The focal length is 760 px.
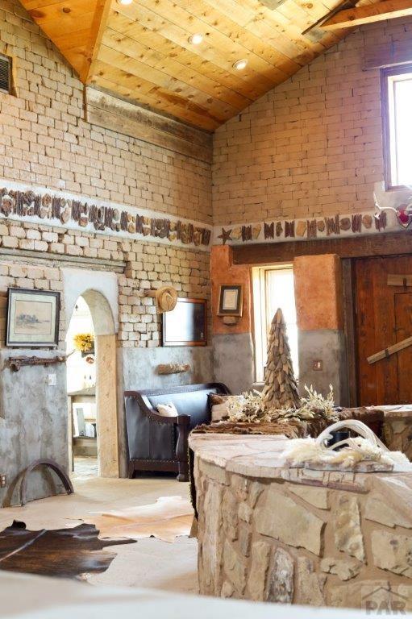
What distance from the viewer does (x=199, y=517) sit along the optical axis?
12.9ft

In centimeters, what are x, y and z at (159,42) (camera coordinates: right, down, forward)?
(-53, -303, 862)

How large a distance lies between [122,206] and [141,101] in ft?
4.61

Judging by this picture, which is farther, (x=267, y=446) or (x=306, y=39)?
(x=306, y=39)

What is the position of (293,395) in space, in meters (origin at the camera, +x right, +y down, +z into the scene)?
(0.69, 0.68, 6.00)

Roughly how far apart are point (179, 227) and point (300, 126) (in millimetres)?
2174

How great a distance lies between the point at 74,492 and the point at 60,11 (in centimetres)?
499

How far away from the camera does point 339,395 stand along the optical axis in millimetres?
9812

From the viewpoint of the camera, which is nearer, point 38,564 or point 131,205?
point 38,564

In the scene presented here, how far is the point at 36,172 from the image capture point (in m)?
7.91

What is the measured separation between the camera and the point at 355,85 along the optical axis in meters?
10.1

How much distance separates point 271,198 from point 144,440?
383 centimetres

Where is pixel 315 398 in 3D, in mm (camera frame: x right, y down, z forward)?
(873, 709, 6062)

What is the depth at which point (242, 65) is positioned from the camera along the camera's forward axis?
384 inches

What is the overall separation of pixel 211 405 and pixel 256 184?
3147 millimetres

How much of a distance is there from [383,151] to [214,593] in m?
7.41

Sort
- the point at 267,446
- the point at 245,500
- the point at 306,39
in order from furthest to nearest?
the point at 306,39, the point at 267,446, the point at 245,500

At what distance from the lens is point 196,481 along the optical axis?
159 inches

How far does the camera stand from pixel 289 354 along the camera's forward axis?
6.18 metres

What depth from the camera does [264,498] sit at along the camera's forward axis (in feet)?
10.5

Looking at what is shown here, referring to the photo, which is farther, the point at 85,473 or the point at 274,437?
the point at 85,473

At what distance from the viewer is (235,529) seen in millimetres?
3375

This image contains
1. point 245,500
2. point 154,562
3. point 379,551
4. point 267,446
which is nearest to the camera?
point 379,551
